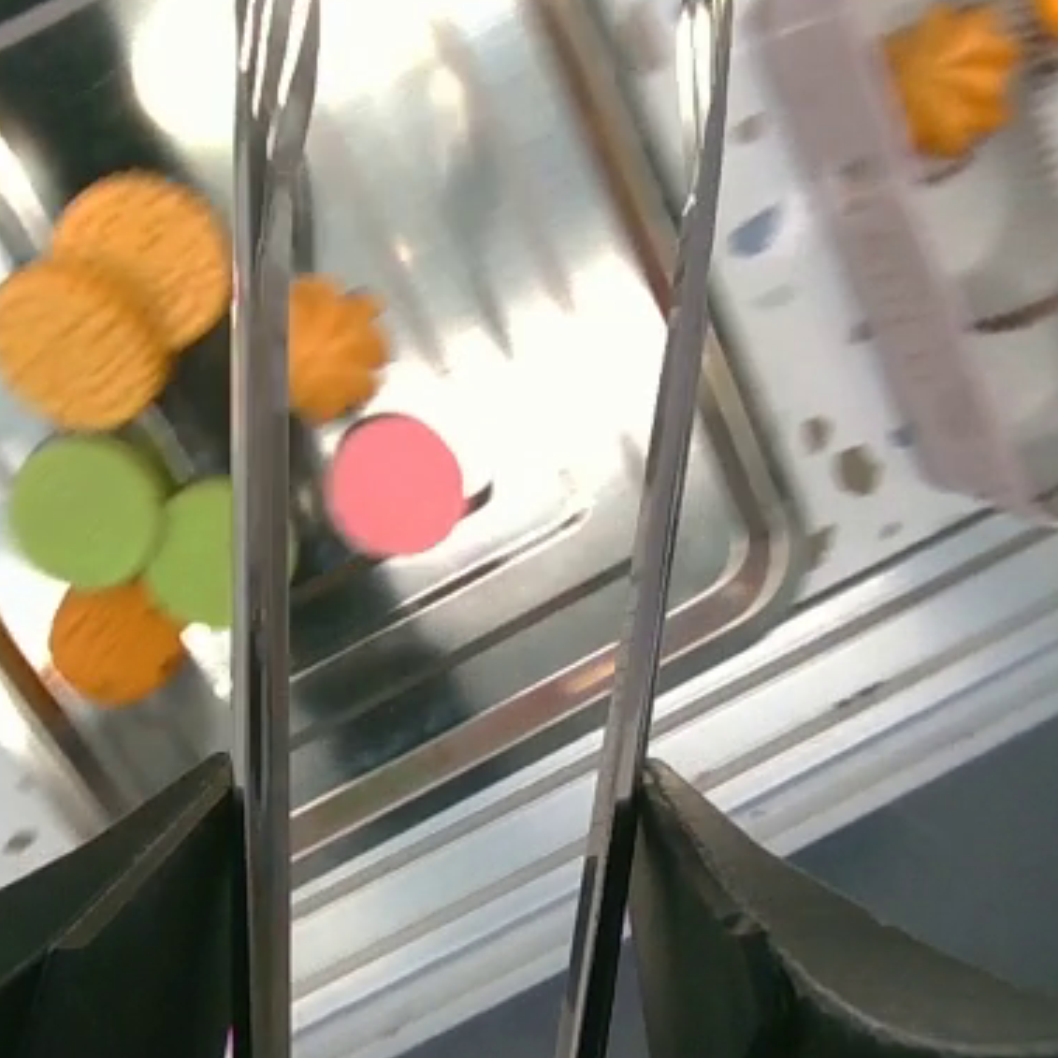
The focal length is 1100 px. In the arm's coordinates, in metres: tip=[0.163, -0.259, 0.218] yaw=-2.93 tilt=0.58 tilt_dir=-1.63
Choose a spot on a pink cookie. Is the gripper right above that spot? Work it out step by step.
Pink cookie: at (397, 484)
Going straight down, the gripper lands at: (351, 494)
Error right in the picture ≈ 0.015 m
Error up in the picture ≈ 0.003 m
Picture right, in the arm's axes = (cos(yaw), sin(yaw)) = (cos(-2.93), sin(-2.93)) = (-0.978, -0.210)
Picture up, in the arm's axes = (-sin(yaw), cos(yaw)) = (0.210, -0.978)
Move = error right × picture right + error up × picture up = 0.015 × (-0.978, -0.210) + 0.003 × (0.210, -0.978) = (-0.014, -0.006) m
Target = tip + move = (0.163, -0.259) + (-0.014, -0.006) = (0.149, -0.265) m
Distance to move = √((-0.014)² + (-0.006)²) = 0.015 m
Lined up (within 0.02 m)? 0.015 < 0.02, so yes
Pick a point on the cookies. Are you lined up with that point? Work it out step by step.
Cookies: at (74, 340)
Going straight down, the gripper lands at: (351, 494)
Error right in the picture ≈ -0.074 m
Error up in the picture ≈ 0.048 m
Picture right, in the arm's axes = (cos(yaw), sin(yaw)) = (cos(-2.93), sin(-2.93)) = (-0.978, -0.210)
Picture up, in the arm's axes = (-sin(yaw), cos(yaw)) = (0.210, -0.978)
Move = error right × picture right + error up × picture up = -0.074 × (-0.978, -0.210) + 0.048 × (0.210, -0.978) = (0.082, -0.031) m
Target = tip + move = (0.163, -0.259) + (0.082, -0.031) = (0.245, -0.290) m
Distance to move = √(0.082² + (-0.031)²) = 0.088 m
Lined up (within 0.02 m)? 0.088 ≥ 0.02, so no
